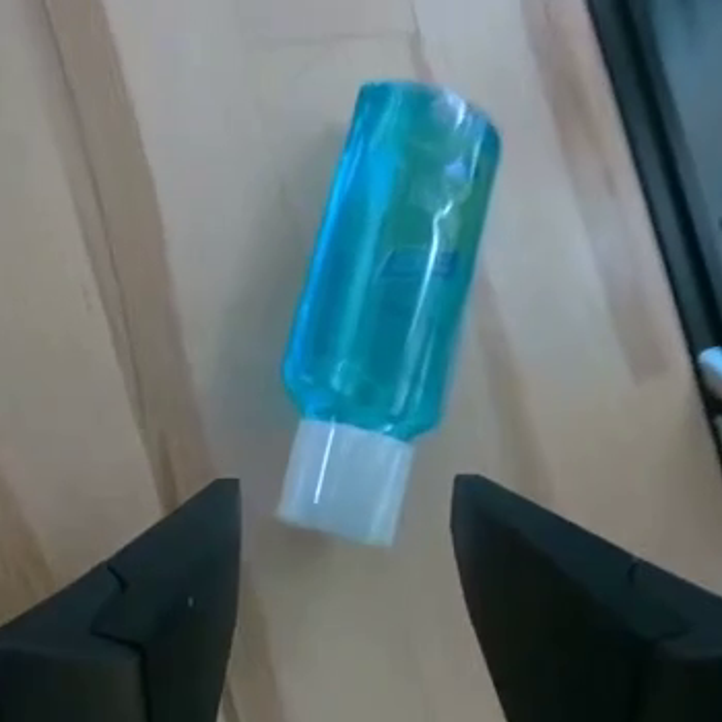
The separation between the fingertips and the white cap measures 1.1 cm.
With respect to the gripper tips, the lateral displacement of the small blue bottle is 0.5 cm right.
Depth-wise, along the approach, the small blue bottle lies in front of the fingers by 2.0 cm.
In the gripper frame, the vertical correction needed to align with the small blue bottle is 2.0 cm up.
